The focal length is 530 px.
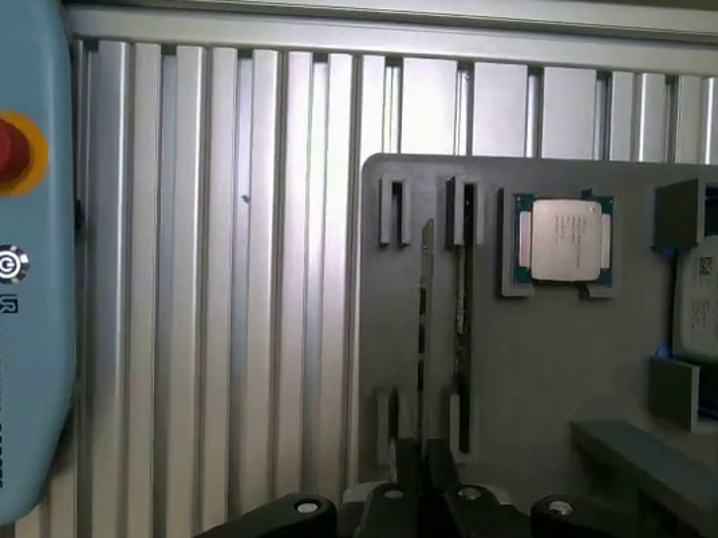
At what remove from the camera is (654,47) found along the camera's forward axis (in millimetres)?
298

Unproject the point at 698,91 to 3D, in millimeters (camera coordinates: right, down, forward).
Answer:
(196, -102, 299)

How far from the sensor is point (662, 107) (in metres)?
0.298

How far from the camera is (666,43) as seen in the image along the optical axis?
300 mm

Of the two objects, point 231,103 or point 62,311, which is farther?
point 231,103

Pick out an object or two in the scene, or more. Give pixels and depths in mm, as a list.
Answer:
- grey tray (541, 370): 282 mm
- ram (425, 315): 281 mm
- worktop (220, 304): 288 mm
- dark stick (461, 304): 277 mm

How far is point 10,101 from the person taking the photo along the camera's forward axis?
24.3 centimetres

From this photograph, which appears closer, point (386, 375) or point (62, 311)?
point (62, 311)

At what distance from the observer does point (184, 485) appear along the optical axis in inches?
11.17

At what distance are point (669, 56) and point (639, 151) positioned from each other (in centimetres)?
5.7

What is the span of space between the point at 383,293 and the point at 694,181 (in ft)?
0.536

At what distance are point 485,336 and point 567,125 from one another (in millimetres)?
128

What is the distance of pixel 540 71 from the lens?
0.979ft

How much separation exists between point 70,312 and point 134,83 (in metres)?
0.127

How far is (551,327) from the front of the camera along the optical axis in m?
0.283

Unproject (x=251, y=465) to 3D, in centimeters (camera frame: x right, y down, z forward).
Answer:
(-5.9, 10.8, 28.6)

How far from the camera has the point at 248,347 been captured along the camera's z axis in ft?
0.945
